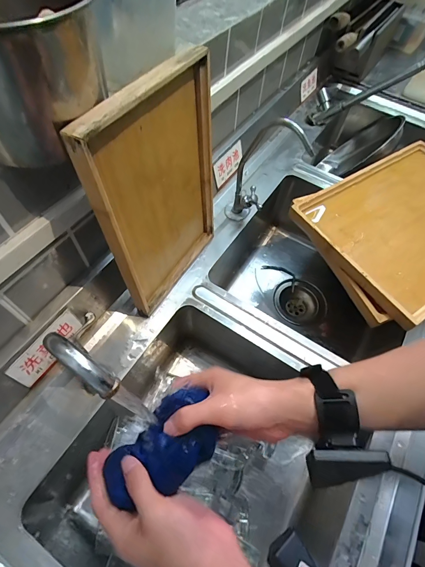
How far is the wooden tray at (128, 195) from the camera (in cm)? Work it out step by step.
Edges: (148, 71), (148, 316)
Actual size ≈ 30.4 cm
Size in the image = 316 − 71 = 245 px
Focal length ≈ 310 px
Depth = focal length × actual size ÷ size in the image = 310 × 30.4 ÷ 245 = 38.5 cm
